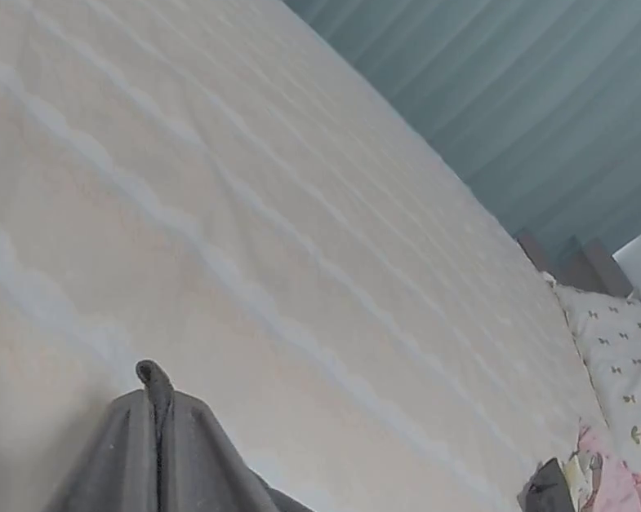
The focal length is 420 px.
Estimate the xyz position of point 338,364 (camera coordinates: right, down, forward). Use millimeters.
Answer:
(12, 62, 254)

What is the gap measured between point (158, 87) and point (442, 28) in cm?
131.5

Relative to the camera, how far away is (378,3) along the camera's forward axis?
1262mm

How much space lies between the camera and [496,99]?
143.5 cm

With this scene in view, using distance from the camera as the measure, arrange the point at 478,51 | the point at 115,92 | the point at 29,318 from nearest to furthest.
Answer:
the point at 29,318 < the point at 115,92 < the point at 478,51

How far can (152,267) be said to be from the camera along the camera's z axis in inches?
6.89

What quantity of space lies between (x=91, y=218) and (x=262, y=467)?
5.00 inches

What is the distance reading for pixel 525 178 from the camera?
1606 mm

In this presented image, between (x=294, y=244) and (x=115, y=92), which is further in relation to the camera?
(x=294, y=244)

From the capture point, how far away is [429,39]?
1.326 m

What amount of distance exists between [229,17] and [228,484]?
0.565 metres

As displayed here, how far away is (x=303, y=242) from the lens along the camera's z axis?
29.8 centimetres

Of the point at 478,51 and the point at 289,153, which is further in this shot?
the point at 478,51

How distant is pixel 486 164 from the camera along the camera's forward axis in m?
1.575

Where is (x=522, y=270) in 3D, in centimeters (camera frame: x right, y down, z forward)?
(51.6, 4.6, 111.5)

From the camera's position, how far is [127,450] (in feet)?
0.235

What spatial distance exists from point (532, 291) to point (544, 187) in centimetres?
74.7

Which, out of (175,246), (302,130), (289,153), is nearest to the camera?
(175,246)

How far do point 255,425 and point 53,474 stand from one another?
0.295ft

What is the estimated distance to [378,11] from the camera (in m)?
1.275

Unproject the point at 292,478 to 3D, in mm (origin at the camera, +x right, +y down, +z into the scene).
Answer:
(-7, 97, 181)

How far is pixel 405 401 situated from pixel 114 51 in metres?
0.310
